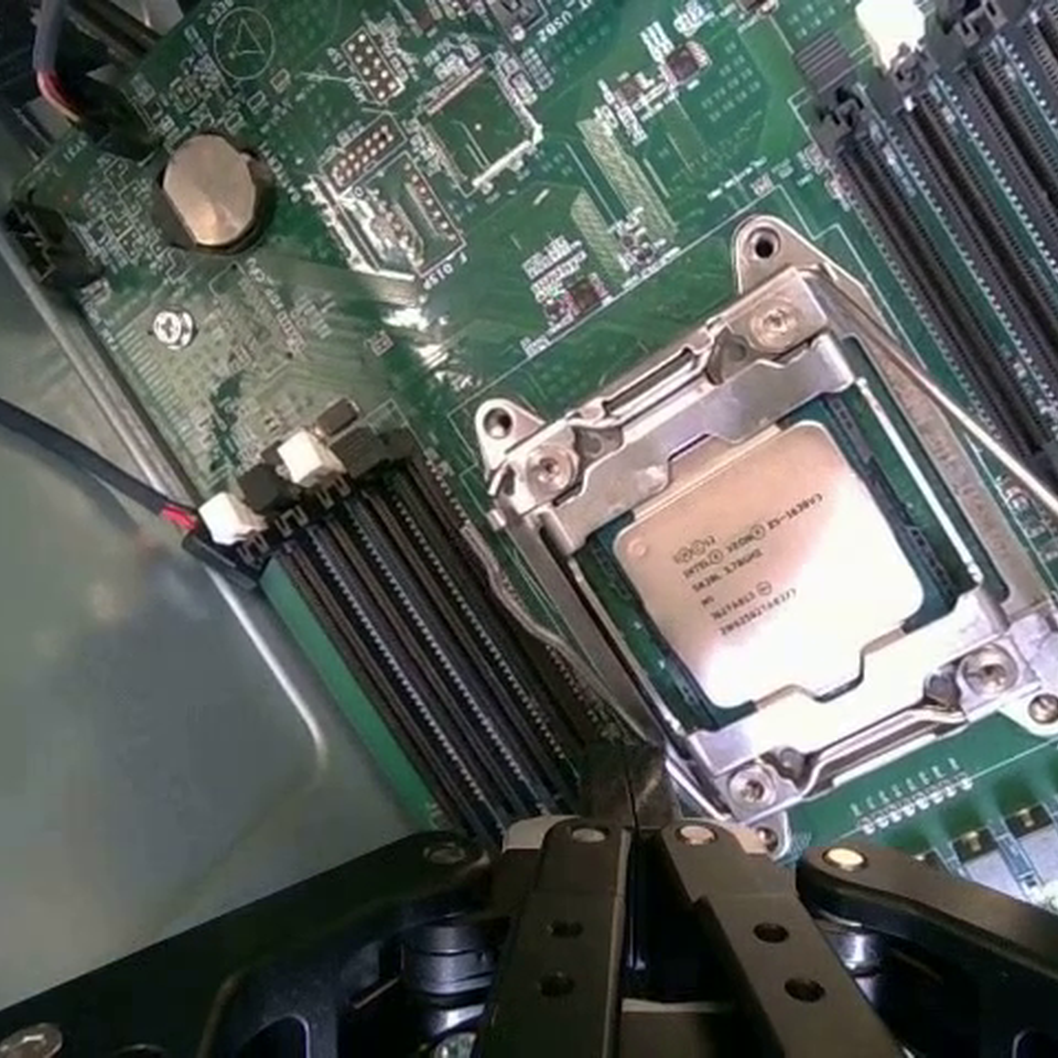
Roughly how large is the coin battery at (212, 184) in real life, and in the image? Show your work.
Physical size ≈ 2.2 cm
Edges: (194, 250), (226, 138)
Size in the image = √((226 - 194)² + (250 - 138)²) = 116 px
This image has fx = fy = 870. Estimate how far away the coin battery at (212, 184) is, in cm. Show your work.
Depth = focal length · physical size / size in the image = 870 · 2.2 / 116 = 16.5 cm
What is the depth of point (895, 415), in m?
0.145
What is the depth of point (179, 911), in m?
0.130
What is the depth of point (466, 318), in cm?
16.2
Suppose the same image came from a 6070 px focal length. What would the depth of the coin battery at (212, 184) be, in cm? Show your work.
Depth = focal length · physical size / size in the image = 6070 · 2.2 / 116 = 115.1 cm
